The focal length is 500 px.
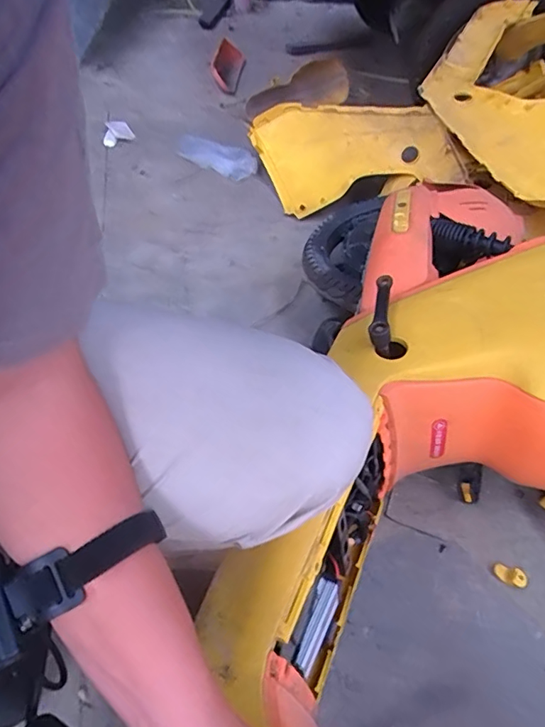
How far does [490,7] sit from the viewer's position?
138.0 centimetres

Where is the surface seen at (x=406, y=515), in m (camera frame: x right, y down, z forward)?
(0.223, 0.252, 0.834)

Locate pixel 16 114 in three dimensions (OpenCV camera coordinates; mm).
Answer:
(-108, -105, 211)

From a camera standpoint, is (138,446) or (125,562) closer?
(125,562)

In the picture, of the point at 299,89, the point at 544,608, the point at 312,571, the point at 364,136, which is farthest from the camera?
the point at 299,89

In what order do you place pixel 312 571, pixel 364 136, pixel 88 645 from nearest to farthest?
pixel 88 645, pixel 312 571, pixel 364 136

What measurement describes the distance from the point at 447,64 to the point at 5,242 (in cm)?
136.5

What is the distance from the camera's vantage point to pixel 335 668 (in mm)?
692

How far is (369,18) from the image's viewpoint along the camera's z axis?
2106 mm

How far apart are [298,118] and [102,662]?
141.8 centimetres

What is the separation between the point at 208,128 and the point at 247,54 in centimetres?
71.8

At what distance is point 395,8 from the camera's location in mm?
1623

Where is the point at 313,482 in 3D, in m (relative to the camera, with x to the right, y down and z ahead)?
(0.029, 0.084, 0.356)

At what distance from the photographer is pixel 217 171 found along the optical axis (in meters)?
1.48

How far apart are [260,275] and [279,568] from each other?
2.724 feet

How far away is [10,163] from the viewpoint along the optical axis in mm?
221

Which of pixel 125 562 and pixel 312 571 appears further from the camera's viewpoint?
pixel 312 571

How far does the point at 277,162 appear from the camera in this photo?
143.1 centimetres

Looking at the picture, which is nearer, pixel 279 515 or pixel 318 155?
pixel 279 515

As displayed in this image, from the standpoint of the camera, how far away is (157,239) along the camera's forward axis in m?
1.27

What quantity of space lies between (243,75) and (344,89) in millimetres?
424

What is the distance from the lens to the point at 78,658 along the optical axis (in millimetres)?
306

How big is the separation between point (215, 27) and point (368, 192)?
156.0cm
